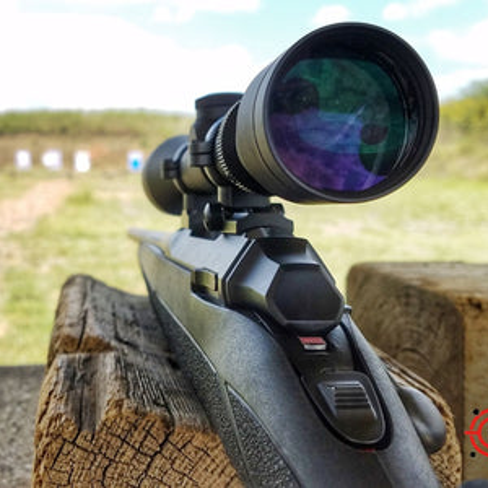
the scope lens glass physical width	3.5 centimeters
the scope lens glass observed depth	26.4 centimeters
